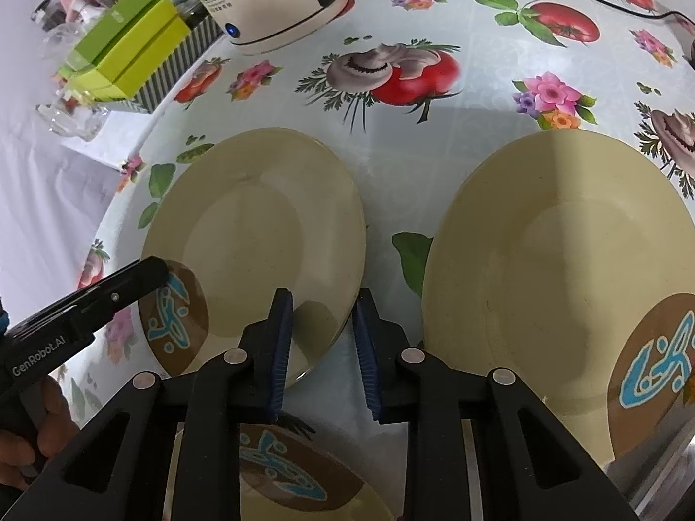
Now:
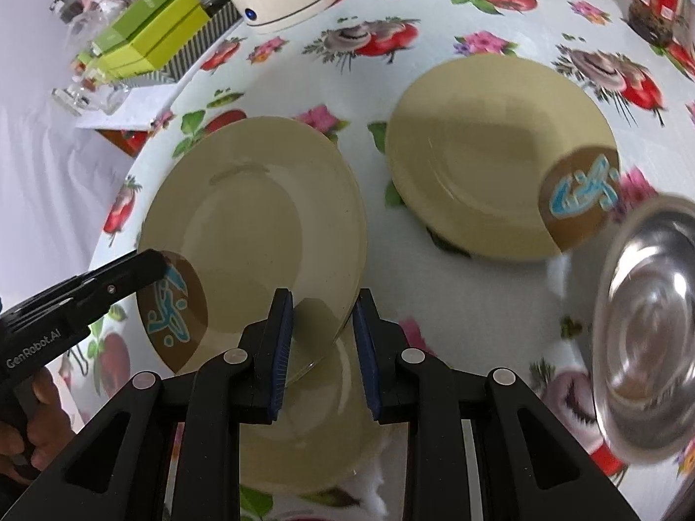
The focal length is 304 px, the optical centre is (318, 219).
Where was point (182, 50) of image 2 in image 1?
[156, 73]
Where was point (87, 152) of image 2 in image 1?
[75, 169]
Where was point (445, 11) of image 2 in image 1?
[490, 34]
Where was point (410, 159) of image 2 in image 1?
[457, 326]
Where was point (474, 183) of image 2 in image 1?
[538, 358]
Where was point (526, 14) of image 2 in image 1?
[591, 48]
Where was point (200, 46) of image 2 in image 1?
[178, 67]
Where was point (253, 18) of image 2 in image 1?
[236, 36]
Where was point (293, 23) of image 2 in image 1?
[287, 42]
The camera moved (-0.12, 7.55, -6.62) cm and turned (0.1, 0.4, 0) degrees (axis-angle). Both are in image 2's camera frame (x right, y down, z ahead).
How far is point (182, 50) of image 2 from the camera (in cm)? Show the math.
Same point in image 1: (156, 73)
Lens distortion: too large to triangulate
Estimated depth ~ 38.6 cm
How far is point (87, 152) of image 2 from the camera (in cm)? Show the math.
Same point in image 1: (75, 169)
Lens distortion: too large to triangulate
Estimated depth ~ 82.7 cm
